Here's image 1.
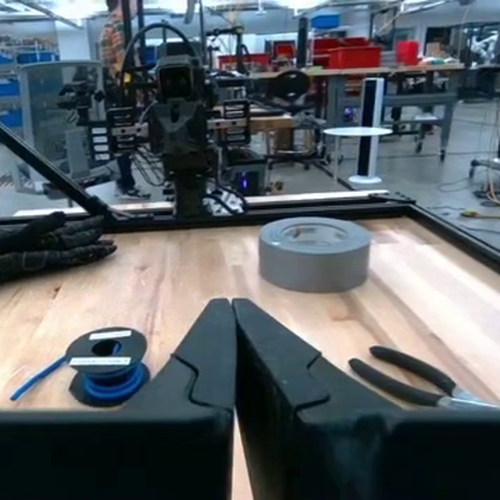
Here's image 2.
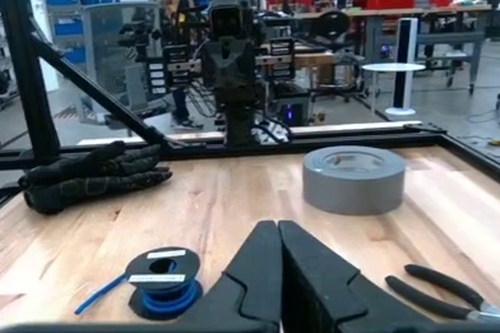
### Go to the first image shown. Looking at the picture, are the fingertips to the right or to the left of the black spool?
Right

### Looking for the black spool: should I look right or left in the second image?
Left

